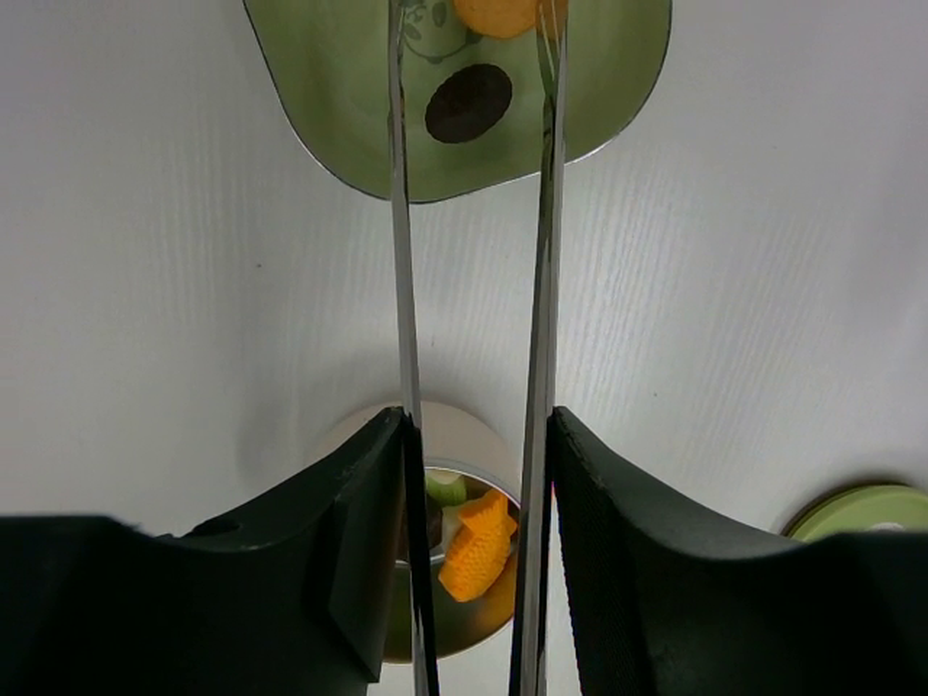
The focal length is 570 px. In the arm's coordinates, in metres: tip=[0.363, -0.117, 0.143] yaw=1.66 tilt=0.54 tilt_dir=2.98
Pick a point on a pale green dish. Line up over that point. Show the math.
Pale green dish: pixel (324, 47)
Going straight down, the gripper lands at: (437, 297)
Gap right in the image ≈ -0.041 m
Gap up in the image ≈ 0.103 m
Image right, in the arm's axes = (cos(yaw), sin(yaw)) = (cos(1.66), sin(1.66)) = (-0.089, 0.996)
Image up, in the arm's axes = (-sin(yaw), cos(yaw)) = (-0.996, -0.089)
Move = gap right × image right + gap up × image up = -0.041 × (-0.089, 0.996) + 0.103 × (-0.996, -0.089) = (-0.099, -0.050) m
Goal = tip + move = (0.363, -0.117) + (-0.099, -0.050) = (0.264, -0.167) m
Distance to move = √((-0.099)² + (-0.050)²) = 0.111 m
Lined up before the move (within 0.02 m)? 0.111 ≥ 0.02, so no
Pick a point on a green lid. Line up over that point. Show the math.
Green lid: pixel (872, 508)
Going straight down, the gripper lands at: (437, 297)
Gap right in the image ≈ 0.260 m
Gap up in the image ≈ -0.141 m
Image right, in the arm's axes = (cos(yaw), sin(yaw)) = (cos(1.66), sin(1.66)) = (-0.089, 0.996)
Image up, in the arm's axes = (-sin(yaw), cos(yaw)) = (-0.996, -0.089)
Move = gap right × image right + gap up × image up = 0.260 × (-0.089, 0.996) + (-0.141) × (-0.996, -0.089) = (0.117, 0.272) m
Goal = tip + move = (0.363, -0.117) + (0.117, 0.272) = (0.480, 0.155) m
Distance to move = √(0.117² + 0.272²) = 0.296 m
Lined up before the move (within 0.02 m)? 0.296 ≥ 0.02, so no
